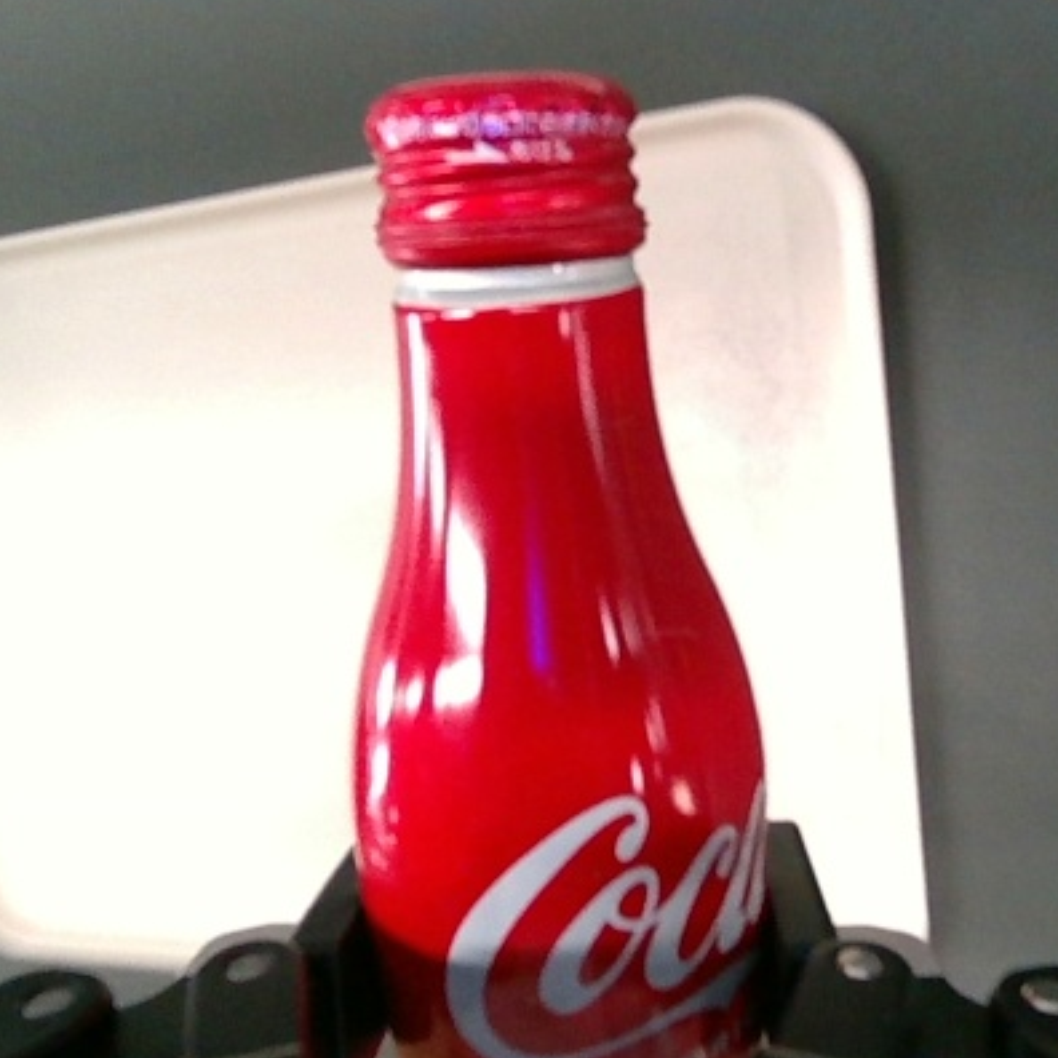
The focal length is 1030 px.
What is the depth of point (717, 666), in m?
0.114
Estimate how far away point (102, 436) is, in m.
0.361
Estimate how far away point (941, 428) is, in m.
0.292
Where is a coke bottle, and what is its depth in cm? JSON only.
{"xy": [559, 776], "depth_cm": 10.5}
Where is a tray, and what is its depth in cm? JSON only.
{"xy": [108, 434], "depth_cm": 36.0}
